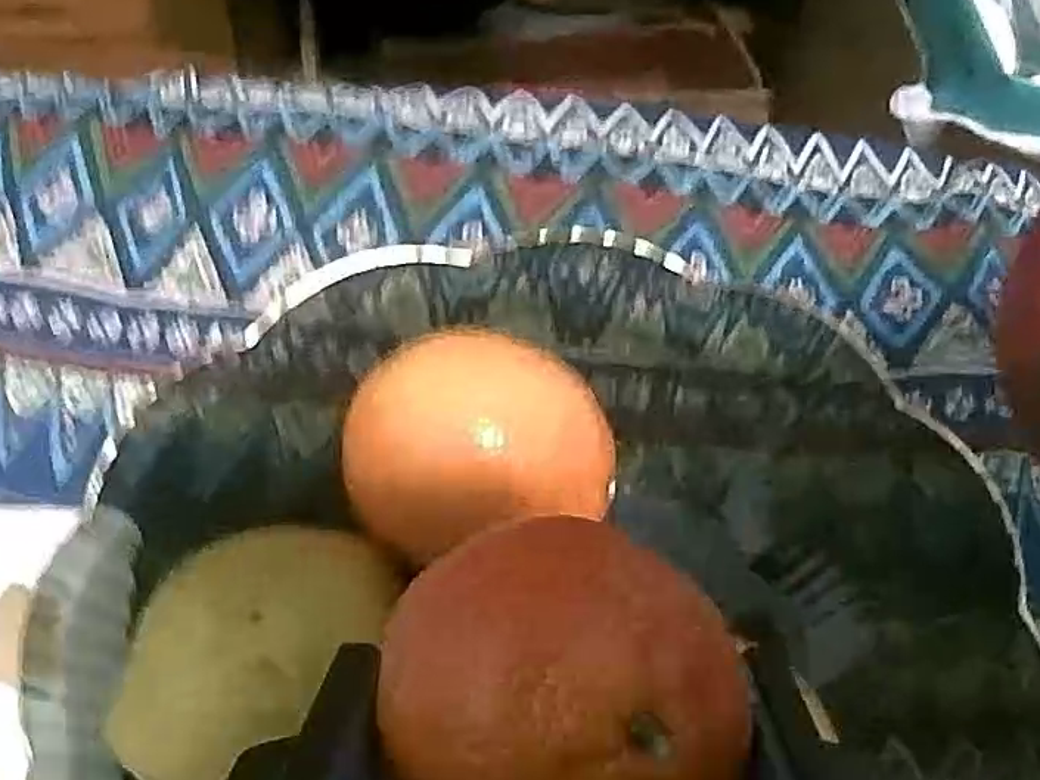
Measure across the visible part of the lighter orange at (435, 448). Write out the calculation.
Real span ≈ 6.2 cm
Opposite edges: (343, 475), (598, 402)
Apparent span = sqrt((598 - 343)^2 + (475 - 402)^2) = 265 px
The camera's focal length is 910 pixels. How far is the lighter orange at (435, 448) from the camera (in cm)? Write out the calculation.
Distance = focal length * real span / apparent span = 910 * 6.2 / 265 = 21.3 cm
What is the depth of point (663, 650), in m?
0.093
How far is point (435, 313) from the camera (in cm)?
23.0
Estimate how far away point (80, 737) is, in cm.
19.1
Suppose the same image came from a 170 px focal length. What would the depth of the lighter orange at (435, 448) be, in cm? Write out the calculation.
Distance = focal length * real span / apparent span = 170 * 6.2 / 265 = 4.0 cm
